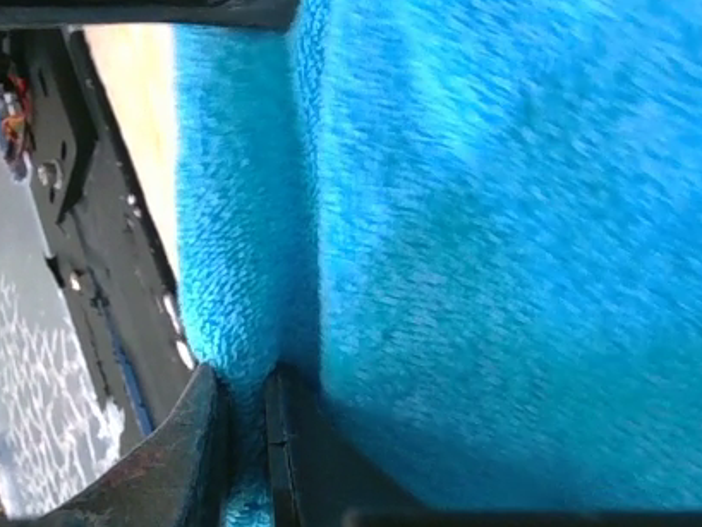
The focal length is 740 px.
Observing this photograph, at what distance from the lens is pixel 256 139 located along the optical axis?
131mm

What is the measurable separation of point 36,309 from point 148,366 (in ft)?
0.552

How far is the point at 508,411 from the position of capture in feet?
0.356

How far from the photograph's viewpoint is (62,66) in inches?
11.91

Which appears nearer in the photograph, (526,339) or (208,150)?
(526,339)

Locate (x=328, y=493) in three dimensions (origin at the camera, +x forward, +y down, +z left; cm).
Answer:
(8.2, 2.5, 0.3)

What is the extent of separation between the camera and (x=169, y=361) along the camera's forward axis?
0.274 meters

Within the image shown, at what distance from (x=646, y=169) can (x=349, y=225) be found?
4.6 cm

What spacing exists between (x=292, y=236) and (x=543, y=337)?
4.8 centimetres

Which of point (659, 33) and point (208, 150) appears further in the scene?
point (208, 150)

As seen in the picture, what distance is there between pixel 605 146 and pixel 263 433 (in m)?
0.071

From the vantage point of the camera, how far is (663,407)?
0.095 meters

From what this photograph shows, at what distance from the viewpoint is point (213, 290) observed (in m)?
0.131

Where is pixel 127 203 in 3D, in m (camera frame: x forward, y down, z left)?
(0.280, -0.023, 0.087)

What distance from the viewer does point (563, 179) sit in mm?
99

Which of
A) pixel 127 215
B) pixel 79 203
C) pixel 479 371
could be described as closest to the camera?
pixel 479 371

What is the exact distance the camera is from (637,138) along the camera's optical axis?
0.092 meters

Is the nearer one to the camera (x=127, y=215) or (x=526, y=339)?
(x=526, y=339)

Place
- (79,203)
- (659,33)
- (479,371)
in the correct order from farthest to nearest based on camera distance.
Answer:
1. (79,203)
2. (479,371)
3. (659,33)

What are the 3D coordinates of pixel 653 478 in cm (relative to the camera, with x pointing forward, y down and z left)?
(9.7, 2.7, -3.8)

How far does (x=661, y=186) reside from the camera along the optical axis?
0.299 feet

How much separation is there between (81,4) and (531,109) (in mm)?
79

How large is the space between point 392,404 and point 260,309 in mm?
29
